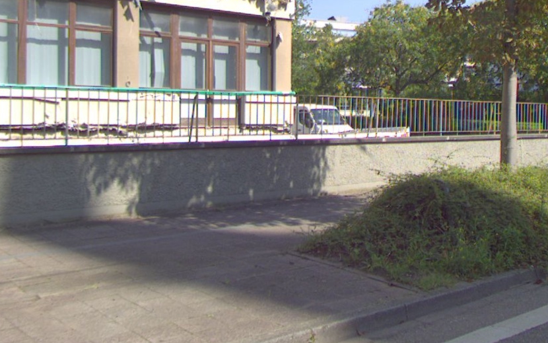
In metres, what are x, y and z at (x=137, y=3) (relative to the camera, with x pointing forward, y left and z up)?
(18.53, 3.90, 4.62)

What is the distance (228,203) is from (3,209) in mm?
3311

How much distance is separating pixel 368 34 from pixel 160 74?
66.5 ft

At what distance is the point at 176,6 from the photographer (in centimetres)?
1977

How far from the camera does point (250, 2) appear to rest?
21.2 metres

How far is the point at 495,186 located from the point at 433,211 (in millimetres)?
778

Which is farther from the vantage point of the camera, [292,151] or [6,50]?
[6,50]

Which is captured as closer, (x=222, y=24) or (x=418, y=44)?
(x=222, y=24)

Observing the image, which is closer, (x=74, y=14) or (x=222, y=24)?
(x=74, y=14)

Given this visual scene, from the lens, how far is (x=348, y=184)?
11834 millimetres

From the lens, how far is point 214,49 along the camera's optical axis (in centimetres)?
2118

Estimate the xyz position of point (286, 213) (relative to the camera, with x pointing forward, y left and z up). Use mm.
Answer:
(9310, -188, -566)

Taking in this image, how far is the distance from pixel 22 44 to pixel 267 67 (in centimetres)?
846

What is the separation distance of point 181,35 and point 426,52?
711 inches

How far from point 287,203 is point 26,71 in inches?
398

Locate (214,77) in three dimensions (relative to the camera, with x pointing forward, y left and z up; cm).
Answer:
(2121, 193, 294)

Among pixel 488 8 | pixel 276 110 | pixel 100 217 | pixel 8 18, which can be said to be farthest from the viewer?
pixel 276 110

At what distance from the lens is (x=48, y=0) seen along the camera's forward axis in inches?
696

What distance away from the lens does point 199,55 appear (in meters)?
20.9

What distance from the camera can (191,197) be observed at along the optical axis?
978 centimetres

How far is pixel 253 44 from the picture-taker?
871 inches

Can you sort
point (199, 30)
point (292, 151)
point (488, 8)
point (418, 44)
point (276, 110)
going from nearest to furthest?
point (488, 8) < point (292, 151) < point (199, 30) < point (276, 110) < point (418, 44)

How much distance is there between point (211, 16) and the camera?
20.6 m
